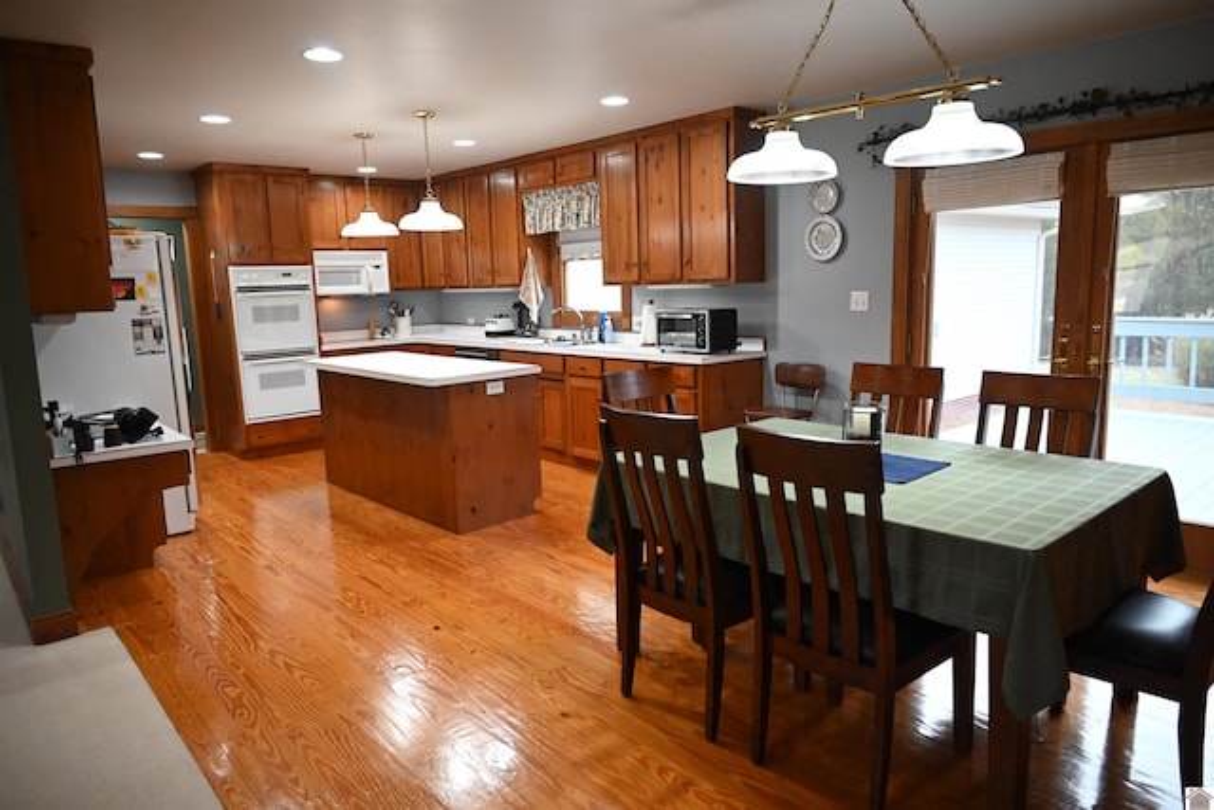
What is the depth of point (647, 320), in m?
5.746
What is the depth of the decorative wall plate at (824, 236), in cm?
482.0
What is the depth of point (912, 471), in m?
2.512
